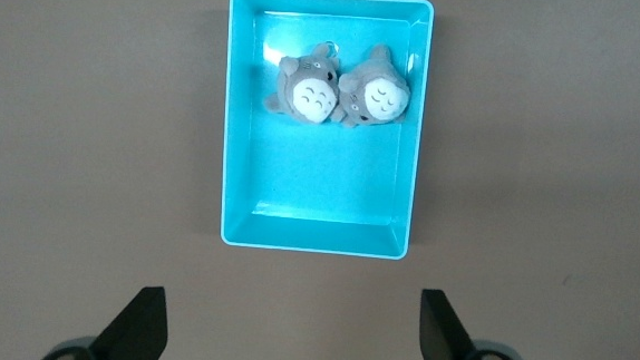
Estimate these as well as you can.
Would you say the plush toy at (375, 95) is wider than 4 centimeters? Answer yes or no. yes
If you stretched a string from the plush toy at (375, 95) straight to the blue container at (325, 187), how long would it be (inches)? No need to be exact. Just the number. 7
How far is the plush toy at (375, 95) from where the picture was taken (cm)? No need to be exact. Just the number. 55
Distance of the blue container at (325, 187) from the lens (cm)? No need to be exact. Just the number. 65
